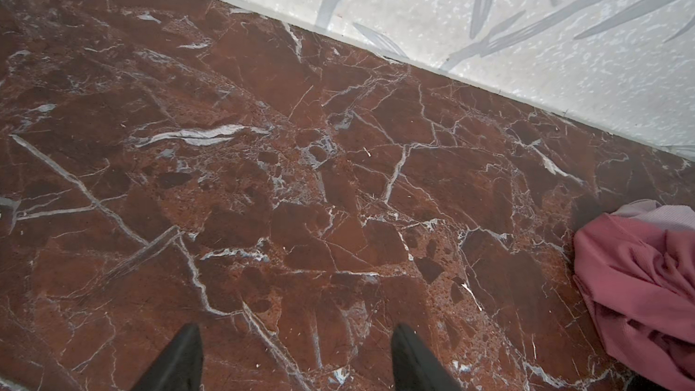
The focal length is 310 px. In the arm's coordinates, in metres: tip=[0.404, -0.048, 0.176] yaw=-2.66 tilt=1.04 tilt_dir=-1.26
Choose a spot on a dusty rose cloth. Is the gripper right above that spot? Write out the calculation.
Dusty rose cloth: at (664, 285)
Going straight down, the gripper lands at: (233, 360)
Gap right in the image ≈ 0.415 m
Gap up in the image ≈ 0.060 m
Image right, in the arm's axes = (cos(yaw), sin(yaw)) = (cos(-2.66), sin(-2.66)) = (-0.886, -0.463)
Image up, in the arm's axes = (-sin(yaw), cos(yaw)) = (0.463, -0.886)
Move = gap right · image right + gap up · image up = 0.415 · (-0.886, -0.463) + 0.060 · (0.463, -0.886) = (-0.340, -0.245) m
Target = tip + move = (0.404, -0.048) + (-0.340, -0.245) = (0.064, -0.293) m
Distance to move = √((-0.340)² + (-0.245)²) = 0.419 m
Lined up (within 0.02 m)? 0.419 ≥ 0.02, so no
